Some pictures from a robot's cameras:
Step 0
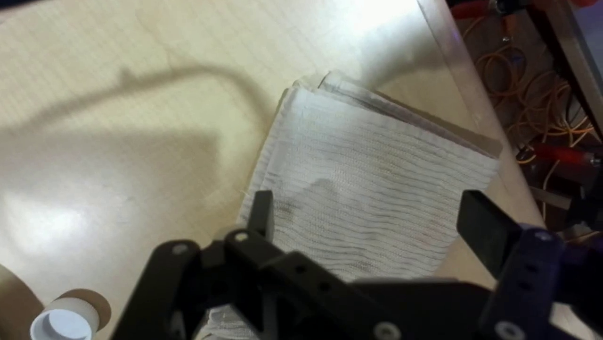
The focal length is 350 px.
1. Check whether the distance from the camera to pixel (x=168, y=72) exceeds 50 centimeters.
Nope
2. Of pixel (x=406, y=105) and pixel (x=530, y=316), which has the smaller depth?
pixel (x=530, y=316)
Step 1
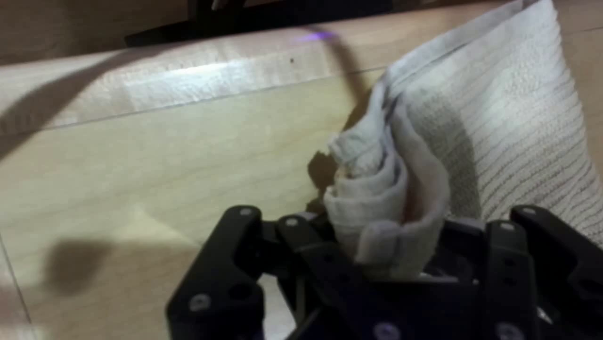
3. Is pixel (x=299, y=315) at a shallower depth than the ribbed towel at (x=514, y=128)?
Yep
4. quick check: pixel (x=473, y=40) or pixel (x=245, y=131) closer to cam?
pixel (x=245, y=131)
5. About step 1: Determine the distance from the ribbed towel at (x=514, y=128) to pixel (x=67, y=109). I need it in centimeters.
19
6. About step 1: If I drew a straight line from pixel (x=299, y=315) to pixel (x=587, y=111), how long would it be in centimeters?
19
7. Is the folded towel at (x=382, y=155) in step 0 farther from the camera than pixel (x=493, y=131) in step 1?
Yep
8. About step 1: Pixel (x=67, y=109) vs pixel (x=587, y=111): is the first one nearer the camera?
Yep
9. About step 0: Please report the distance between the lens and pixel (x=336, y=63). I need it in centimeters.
26
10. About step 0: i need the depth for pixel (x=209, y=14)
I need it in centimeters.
24
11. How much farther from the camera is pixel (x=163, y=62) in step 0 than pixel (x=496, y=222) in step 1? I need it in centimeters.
12
